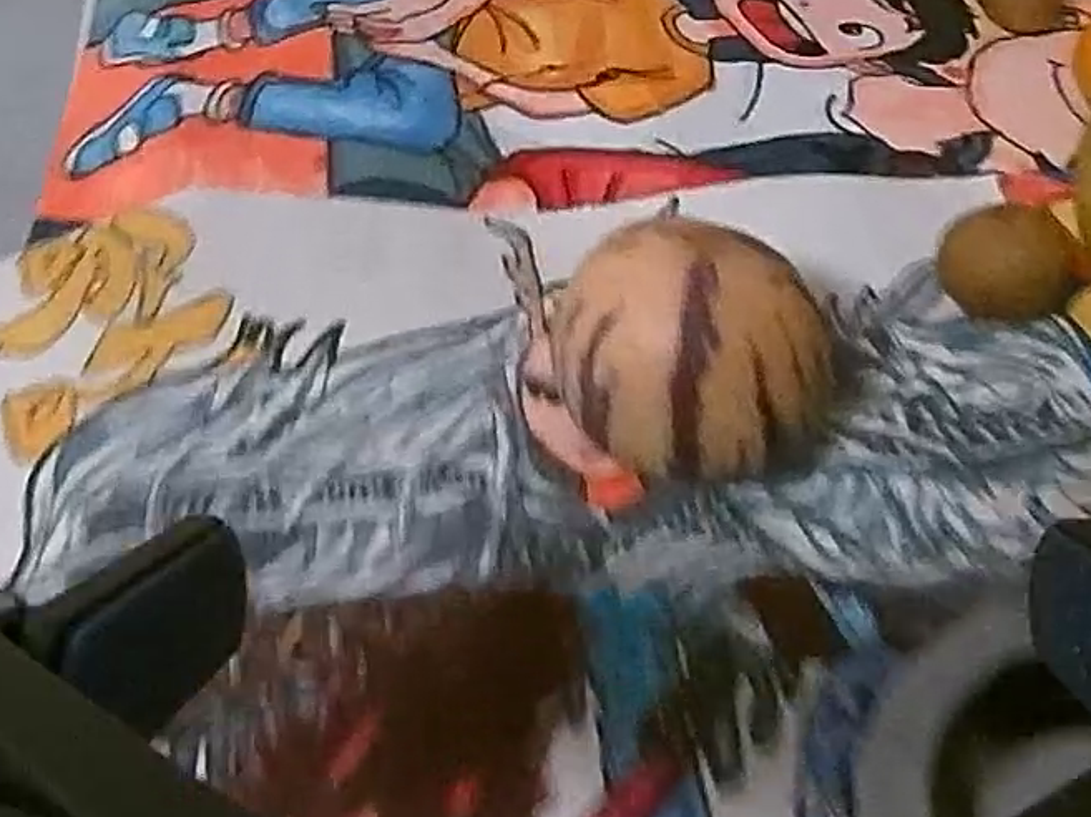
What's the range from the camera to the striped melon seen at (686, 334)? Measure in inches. 8.2 inches
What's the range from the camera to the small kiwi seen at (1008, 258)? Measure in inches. 10.0 inches
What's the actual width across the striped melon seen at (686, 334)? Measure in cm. 5.0 centimeters
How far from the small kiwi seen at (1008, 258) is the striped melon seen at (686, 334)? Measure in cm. 8.6 centimeters
